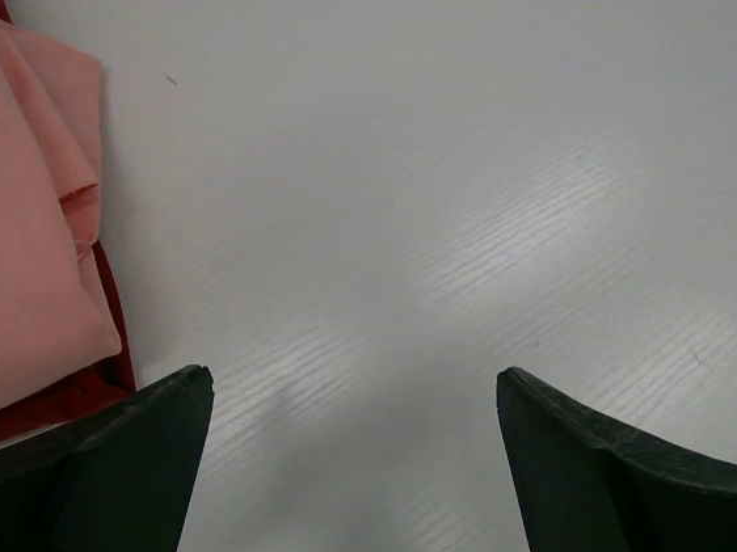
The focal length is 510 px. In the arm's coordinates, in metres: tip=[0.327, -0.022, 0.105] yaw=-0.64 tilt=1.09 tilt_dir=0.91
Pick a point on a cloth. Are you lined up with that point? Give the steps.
Cloth: at (34, 320)
Spot straight below the gripper: (358, 394)
Offset right in the picture ≈ -0.117 m
Offset up in the picture ≈ 0.024 m
Picture right, in the arm's axes = (cos(yaw), sin(yaw)) = (cos(-0.64), sin(-0.64)) = (0.802, -0.597)
Picture up, in the arm's axes = (-sin(yaw), cos(yaw)) = (0.597, 0.802)
Move = offset right × picture right + offset up × picture up = -0.117 × (0.802, -0.597) + 0.024 × (0.597, 0.802) = (-0.080, 0.089) m
Goal = tip + move = (0.327, -0.022) + (-0.080, 0.089) = (0.247, 0.067) m
Distance to move = √((-0.080)² + 0.089²) = 0.120 m
Lined up (within 0.02 m)? 0.120 ≥ 0.02, so no
